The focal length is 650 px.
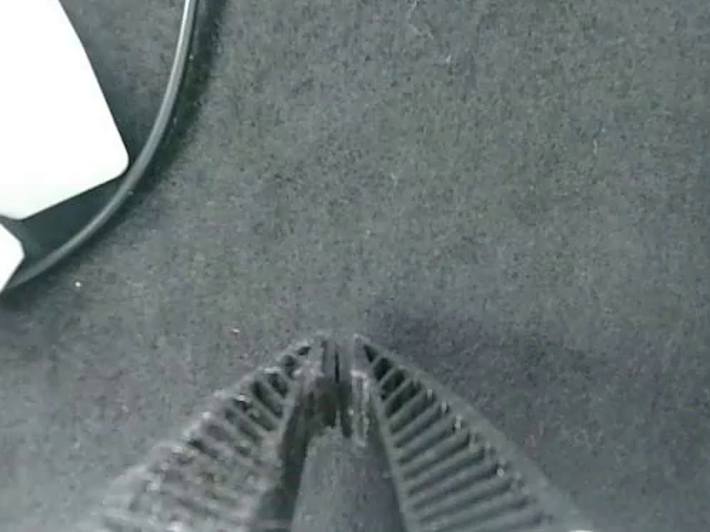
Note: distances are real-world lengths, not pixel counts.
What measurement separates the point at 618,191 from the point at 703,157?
0.020 metres

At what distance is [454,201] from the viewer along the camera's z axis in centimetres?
14.0

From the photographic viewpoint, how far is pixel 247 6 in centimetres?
14.7

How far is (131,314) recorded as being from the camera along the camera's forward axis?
0.461ft

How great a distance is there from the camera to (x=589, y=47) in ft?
0.467

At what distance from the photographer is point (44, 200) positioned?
0.447ft

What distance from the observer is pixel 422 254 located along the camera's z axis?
0.139m

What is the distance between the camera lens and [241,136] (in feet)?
0.472

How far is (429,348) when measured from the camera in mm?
137

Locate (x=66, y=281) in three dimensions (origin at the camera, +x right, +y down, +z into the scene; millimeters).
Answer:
(-62, 3, 142)

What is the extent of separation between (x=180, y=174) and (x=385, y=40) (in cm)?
5.4

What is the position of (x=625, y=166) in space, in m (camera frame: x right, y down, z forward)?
(0.059, -0.022, 0.139)

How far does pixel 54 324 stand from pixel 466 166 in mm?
95

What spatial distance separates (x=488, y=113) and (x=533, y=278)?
3.8cm

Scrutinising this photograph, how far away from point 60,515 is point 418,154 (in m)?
0.107

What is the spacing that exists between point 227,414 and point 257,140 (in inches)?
2.52

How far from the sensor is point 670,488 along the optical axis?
132 mm

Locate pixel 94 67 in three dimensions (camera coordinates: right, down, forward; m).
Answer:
(-0.058, -0.044, 0.147)
